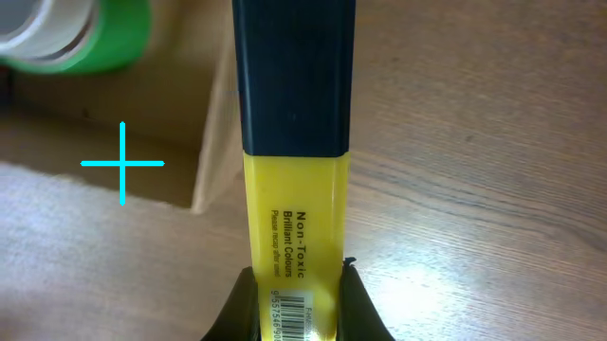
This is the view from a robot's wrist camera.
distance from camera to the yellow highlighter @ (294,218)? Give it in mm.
Roughly 73 mm.
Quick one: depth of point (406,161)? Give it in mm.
Roughly 242 mm.
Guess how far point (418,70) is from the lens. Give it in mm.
Roughly 223 mm.
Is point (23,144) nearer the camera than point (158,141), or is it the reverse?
Point (23,144).
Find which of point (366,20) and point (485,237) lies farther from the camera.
Point (485,237).
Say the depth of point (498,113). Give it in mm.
Roughly 229 mm.
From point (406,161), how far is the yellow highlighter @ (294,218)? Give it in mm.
Roughly 189 mm.
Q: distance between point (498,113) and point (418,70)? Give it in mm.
Roughly 70 mm.
